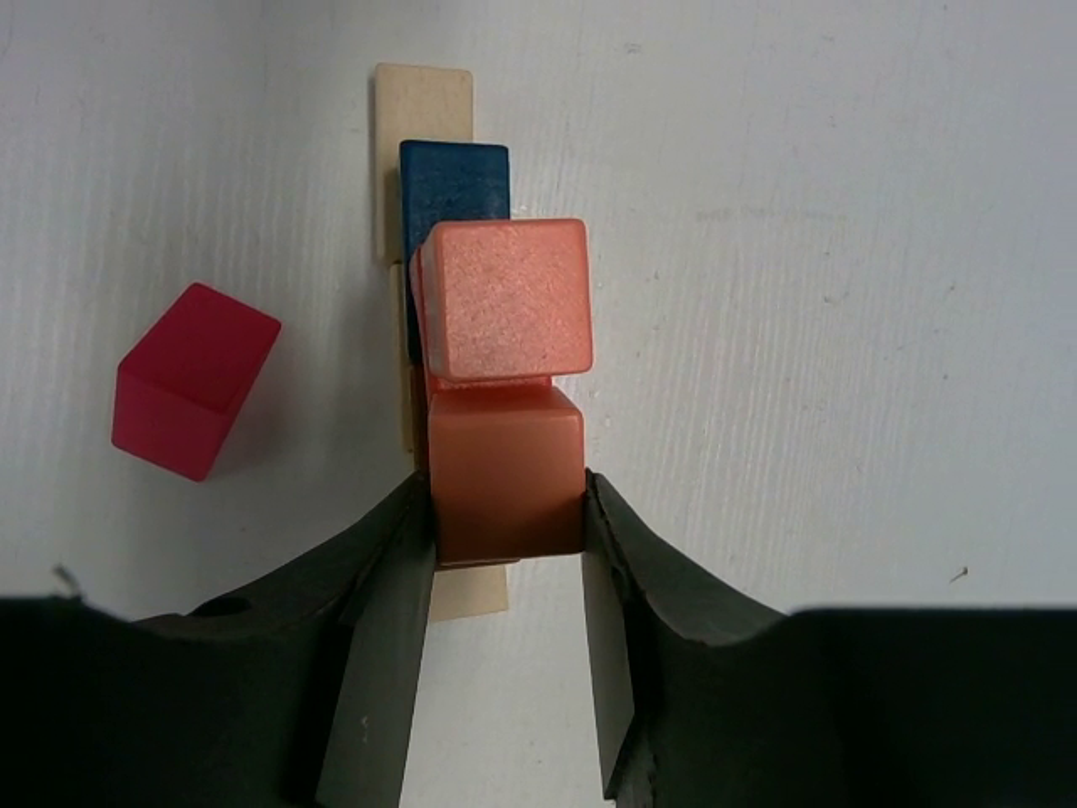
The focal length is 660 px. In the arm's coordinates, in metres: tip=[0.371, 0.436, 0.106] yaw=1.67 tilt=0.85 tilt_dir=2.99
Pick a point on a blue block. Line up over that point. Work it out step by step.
Blue block: at (450, 180)
Where the gripper would land: (511, 487)
Error right in the picture ≈ -0.008 m
Error up in the picture ≈ 0.077 m
Picture right, in the arm's axes = (cos(yaw), sin(yaw)) = (cos(1.67), sin(1.67)) = (-0.099, 0.995)
Picture up, in the arm's axes = (-sin(yaw), cos(yaw)) = (-0.995, -0.099)
Move = error right * picture right + error up * picture up = -0.008 * (-0.099, 0.995) + 0.077 * (-0.995, -0.099) = (-0.076, -0.016) m
New position = tip + move = (0.371, 0.436) + (-0.076, -0.016) = (0.295, 0.420) m
Length of the move = sqrt((-0.076)^2 + (-0.016)^2) = 0.078 m
Already lined up (within 0.02 m)? 0.078 >= 0.02, so no
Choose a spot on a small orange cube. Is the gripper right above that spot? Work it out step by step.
Small orange cube: at (507, 285)
Where the gripper would land: (511, 487)
Error right in the picture ≈ -0.006 m
Error up in the picture ≈ 0.043 m
Picture right, in the arm's axes = (cos(yaw), sin(yaw)) = (cos(1.67), sin(1.67)) = (-0.099, 0.995)
Picture up, in the arm's axes = (-sin(yaw), cos(yaw)) = (-0.995, -0.099)
Move = error right * picture right + error up * picture up = -0.006 * (-0.099, 0.995) + 0.043 * (-0.995, -0.099) = (-0.042, -0.010) m
New position = tip + move = (0.371, 0.436) + (-0.042, -0.010) = (0.329, 0.426) m
Length of the move = sqrt((-0.042)^2 + (-0.010)^2) = 0.043 m
Lined up (within 0.02 m)? 0.043 >= 0.02, so no
